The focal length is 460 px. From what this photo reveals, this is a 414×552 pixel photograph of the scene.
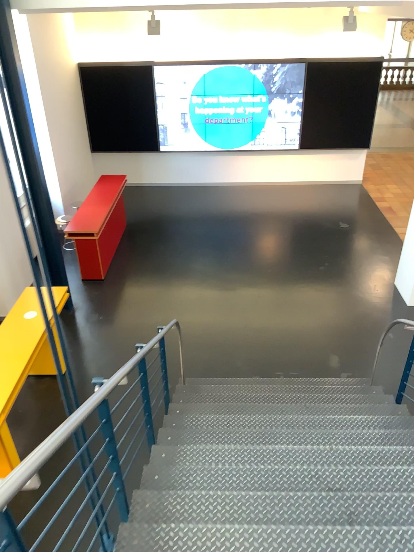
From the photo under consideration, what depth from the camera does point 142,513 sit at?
233cm

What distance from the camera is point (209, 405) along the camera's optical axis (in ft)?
13.8

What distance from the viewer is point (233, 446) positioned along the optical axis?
3254 mm

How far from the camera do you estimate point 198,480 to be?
2.72 meters

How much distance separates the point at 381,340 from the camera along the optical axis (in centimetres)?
466

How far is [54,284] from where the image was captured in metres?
1.61

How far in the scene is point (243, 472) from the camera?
2840mm

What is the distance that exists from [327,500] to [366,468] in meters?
0.52

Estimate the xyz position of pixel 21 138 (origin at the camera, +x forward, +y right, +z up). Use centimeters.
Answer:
(140, -56, 40)

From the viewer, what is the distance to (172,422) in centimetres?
374

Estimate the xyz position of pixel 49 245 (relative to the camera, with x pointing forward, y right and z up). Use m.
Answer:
(1.57, -0.54, 0.08)

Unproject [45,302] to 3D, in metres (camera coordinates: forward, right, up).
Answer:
(1.63, -0.57, -0.11)

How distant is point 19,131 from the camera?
139cm

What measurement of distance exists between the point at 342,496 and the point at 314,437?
2.79 ft
